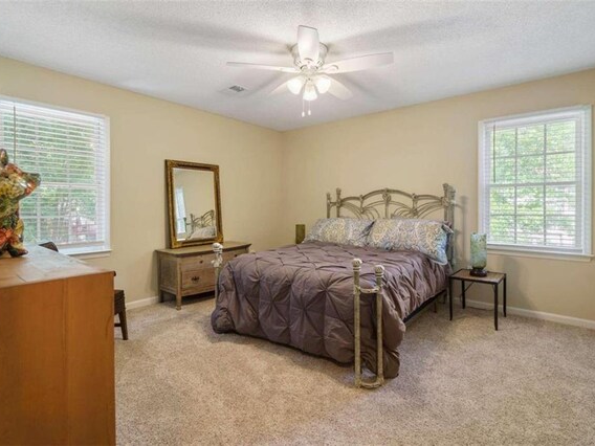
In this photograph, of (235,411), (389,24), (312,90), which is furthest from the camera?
(312,90)

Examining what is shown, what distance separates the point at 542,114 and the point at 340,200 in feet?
8.51

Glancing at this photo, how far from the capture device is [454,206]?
4.01 metres

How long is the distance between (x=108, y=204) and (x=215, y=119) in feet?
6.13

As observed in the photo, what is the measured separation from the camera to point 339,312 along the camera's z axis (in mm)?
2404

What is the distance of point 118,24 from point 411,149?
3405 mm

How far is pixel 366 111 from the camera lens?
4571 mm

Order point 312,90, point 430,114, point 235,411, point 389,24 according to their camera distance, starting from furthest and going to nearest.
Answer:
point 430,114 → point 312,90 → point 389,24 → point 235,411

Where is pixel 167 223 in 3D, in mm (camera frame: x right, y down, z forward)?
(-1656, 6, 4262)

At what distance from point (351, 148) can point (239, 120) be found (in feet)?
5.72

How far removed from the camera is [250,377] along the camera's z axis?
92.8 inches

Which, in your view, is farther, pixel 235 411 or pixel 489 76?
pixel 489 76

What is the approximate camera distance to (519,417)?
1.89 m

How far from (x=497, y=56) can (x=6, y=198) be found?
354 centimetres

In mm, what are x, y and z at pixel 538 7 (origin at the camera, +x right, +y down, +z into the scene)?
(1625, -1449, 2214)

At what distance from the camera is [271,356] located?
267 centimetres

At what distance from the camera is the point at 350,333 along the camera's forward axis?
237 cm

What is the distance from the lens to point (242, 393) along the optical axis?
7.11 feet

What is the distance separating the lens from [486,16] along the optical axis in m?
2.31

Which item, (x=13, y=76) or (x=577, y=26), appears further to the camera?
(x=13, y=76)

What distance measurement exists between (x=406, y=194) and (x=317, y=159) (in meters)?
1.59

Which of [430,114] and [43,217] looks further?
[430,114]

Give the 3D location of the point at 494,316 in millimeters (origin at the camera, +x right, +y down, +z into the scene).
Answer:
(1903, 902, 3177)
